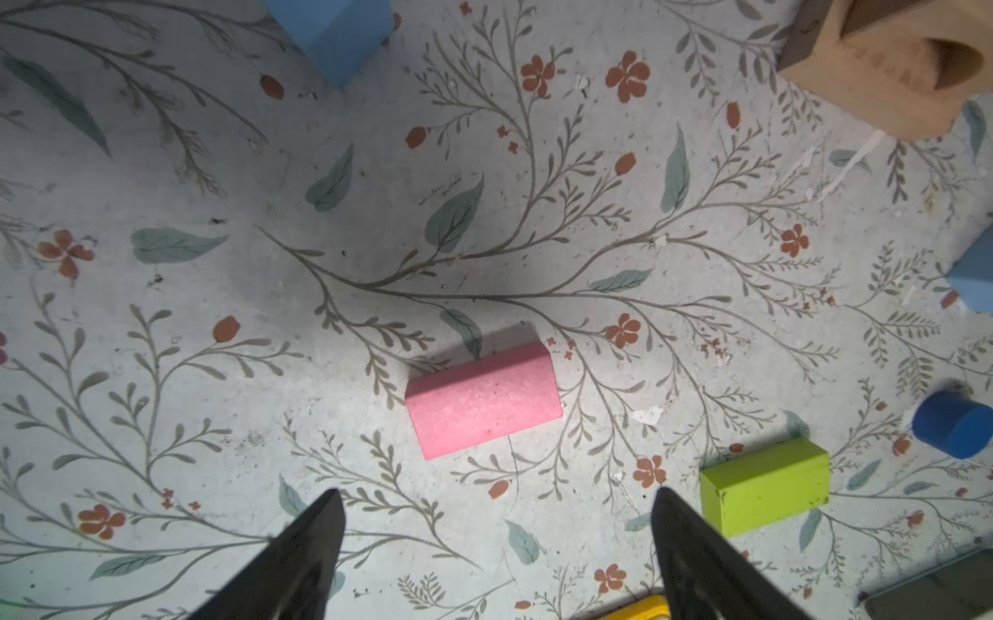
How do the pink bar at (491, 397) and the lime-green bar at (770, 485) compare, which is closer to the camera? Tell me briefly. Answer: the pink bar
